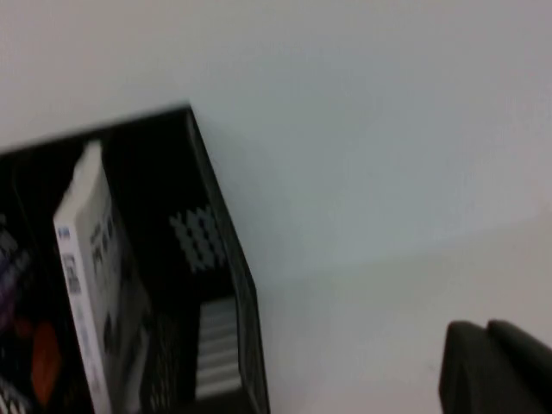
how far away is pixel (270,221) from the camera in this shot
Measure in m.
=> 0.623m.
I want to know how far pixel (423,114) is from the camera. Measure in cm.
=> 57.3cm.
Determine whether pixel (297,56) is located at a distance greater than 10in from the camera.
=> Yes.
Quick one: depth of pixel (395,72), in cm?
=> 54.4cm.
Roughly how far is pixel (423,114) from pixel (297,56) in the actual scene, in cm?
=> 15.6cm.
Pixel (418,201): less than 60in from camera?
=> Yes.
